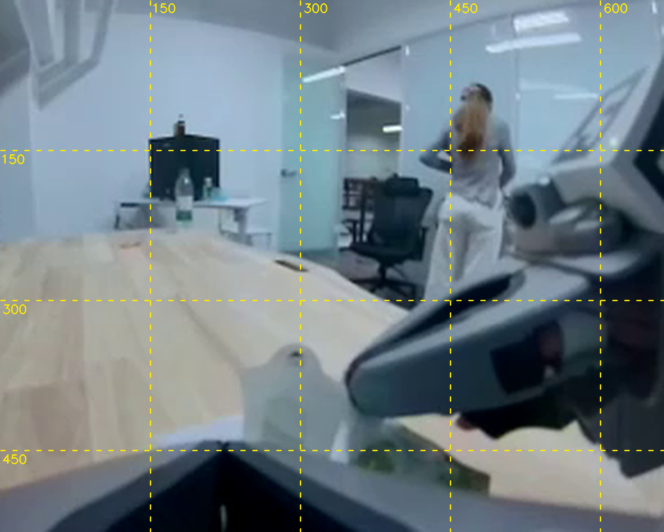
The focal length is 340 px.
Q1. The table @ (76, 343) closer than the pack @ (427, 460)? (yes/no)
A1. No.

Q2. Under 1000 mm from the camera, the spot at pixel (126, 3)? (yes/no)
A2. No.

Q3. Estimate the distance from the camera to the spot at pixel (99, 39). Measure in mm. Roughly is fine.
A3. Around 1836 mm.

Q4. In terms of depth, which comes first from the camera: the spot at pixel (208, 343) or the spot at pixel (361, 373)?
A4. The spot at pixel (361, 373).

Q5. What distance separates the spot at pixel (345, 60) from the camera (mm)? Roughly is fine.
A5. Around 3874 mm.

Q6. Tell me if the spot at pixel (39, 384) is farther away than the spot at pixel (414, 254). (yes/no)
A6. No.

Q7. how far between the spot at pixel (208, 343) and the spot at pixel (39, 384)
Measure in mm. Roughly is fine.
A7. Around 185 mm.

